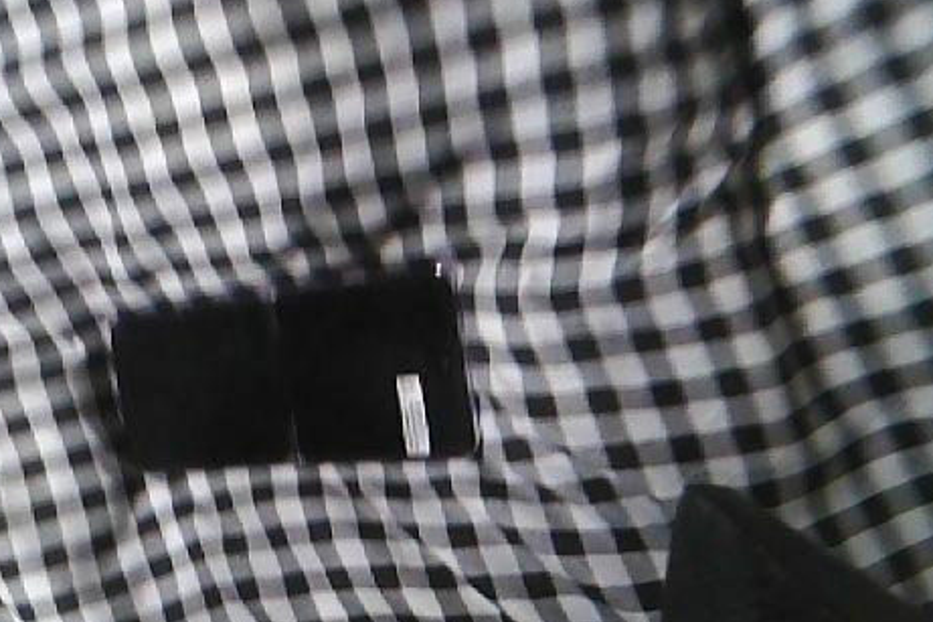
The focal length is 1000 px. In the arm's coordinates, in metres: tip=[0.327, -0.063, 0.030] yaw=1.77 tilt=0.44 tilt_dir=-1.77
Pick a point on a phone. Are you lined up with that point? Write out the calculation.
Phone: at (294, 381)
Going straight down, the gripper lands at: (611, 271)
Gap right in the picture ~ -0.125 m
Gap up in the picture ~ -0.059 m
Picture right, in the arm's axes = (cos(yaw), sin(yaw)) = (cos(1.77), sin(1.77)) = (-0.198, 0.980)
Picture up, in the arm's axes = (-sin(yaw), cos(yaw)) = (-0.980, -0.198)
Move = gap right * picture right + gap up * picture up = -0.125 * (-0.198, 0.980) + (-0.059) * (-0.980, -0.198) = (0.083, -0.111) m
Goal = tip + move = (0.327, -0.063) + (0.083, -0.111) = (0.410, -0.174) m
Distance to move = sqrt(0.083**2 + (-0.111)**2) = 0.139 m
Lined up (within 0.02 m)? 0.139 >= 0.02, so no
